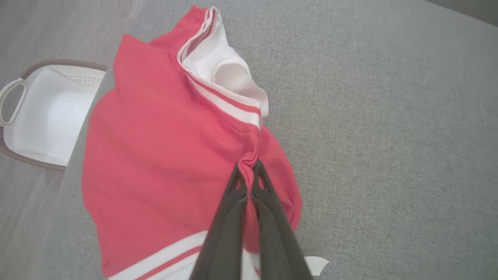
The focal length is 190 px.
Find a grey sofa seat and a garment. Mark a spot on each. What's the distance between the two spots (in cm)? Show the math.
Grey sofa seat: pixel (374, 70), depth ≈ 18.2 cm
Garment: pixel (177, 128), depth ≈ 13.0 cm
Difference across the image ≈ 18.3 cm
Depth difference = 18.2 - 13.0 = 5.2 cm
Straight-line distance = sqrt(difference across the image^2 + depth difference^2) = sqrt(18.3^2 + 5.2^2) = 19.0 cm
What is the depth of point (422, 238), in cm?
15.5
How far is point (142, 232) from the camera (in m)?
0.12
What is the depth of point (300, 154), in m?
0.16
